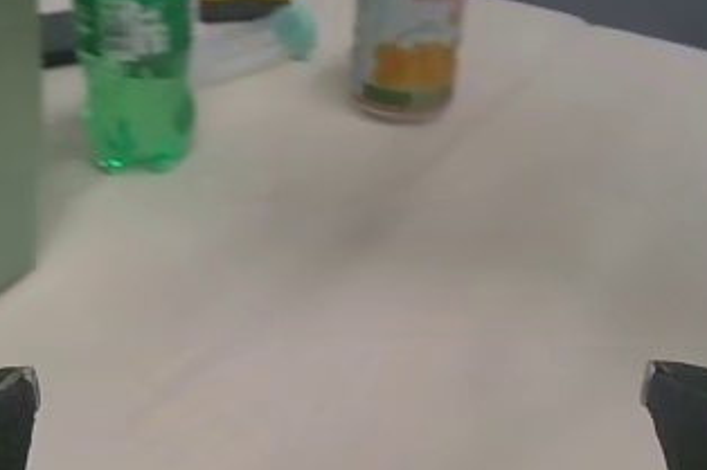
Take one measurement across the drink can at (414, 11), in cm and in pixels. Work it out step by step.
True span ≈ 5.8 cm
Edges: (358, 7), (462, 16)
Span in pixels = √((462 − 358)² + (16 − 7)²) = 104 px
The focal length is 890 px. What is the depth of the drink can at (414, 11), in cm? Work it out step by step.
Distance from the camera = focal length × true span / span in pixels = 890 × 5.8 / 104 = 49.6 cm
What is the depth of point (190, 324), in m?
0.39
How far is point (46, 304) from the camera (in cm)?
39.5
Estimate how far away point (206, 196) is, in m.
0.47
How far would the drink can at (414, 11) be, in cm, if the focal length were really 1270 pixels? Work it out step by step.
Distance from the camera = focal length × true span / span in pixels = 1270 × 5.8 / 104 = 70.8 cm
